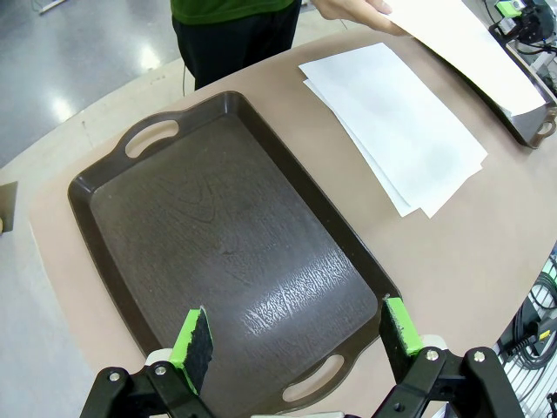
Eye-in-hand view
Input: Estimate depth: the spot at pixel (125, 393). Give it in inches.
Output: 3.1 inches
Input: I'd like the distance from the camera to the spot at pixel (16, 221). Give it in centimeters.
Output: 119.0 centimeters
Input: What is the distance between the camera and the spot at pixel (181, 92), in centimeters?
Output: 151.1 centimeters
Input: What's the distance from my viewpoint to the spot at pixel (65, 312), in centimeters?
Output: 33.8 centimeters
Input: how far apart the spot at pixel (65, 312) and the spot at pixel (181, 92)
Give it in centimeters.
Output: 141.2 centimeters
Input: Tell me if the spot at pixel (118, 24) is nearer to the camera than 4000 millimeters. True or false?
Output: true
